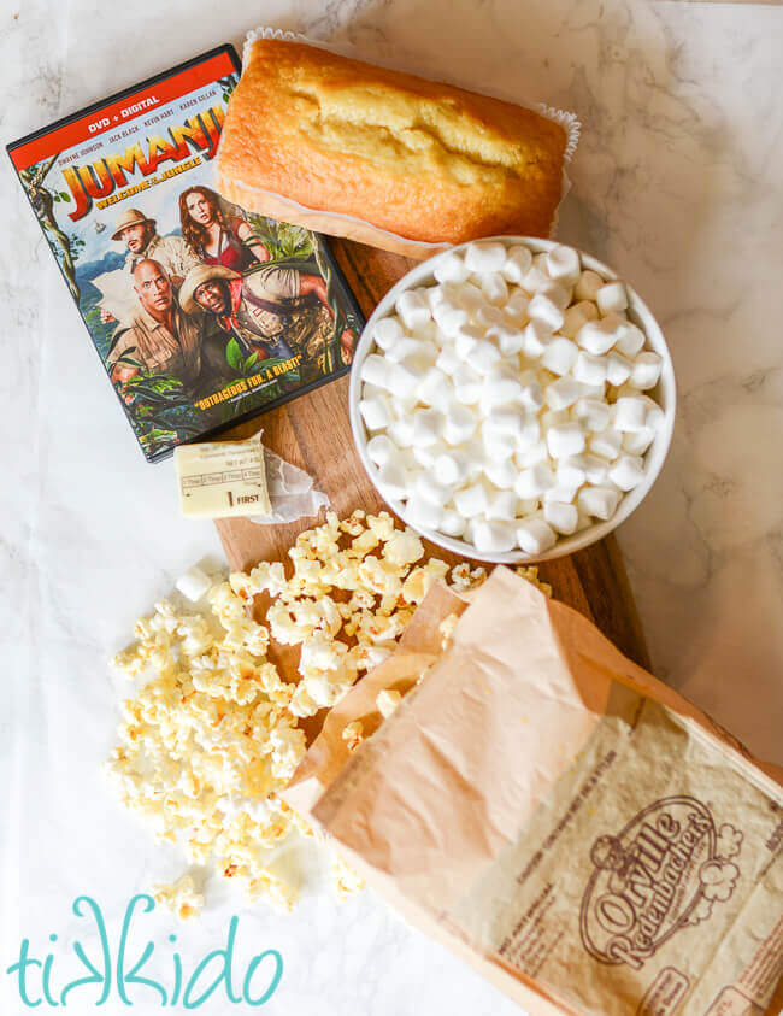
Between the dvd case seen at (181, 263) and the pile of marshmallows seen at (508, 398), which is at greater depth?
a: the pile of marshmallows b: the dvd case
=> b
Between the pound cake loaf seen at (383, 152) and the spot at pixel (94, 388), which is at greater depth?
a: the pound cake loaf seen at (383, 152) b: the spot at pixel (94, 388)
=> b
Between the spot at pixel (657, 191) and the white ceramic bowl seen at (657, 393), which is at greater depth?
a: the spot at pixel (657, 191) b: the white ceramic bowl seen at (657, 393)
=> a
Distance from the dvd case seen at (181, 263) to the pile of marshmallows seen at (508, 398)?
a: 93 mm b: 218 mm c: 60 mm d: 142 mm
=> b
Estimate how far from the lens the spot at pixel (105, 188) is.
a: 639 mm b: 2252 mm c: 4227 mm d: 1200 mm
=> a
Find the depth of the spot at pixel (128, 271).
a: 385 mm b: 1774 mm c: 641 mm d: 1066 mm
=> c
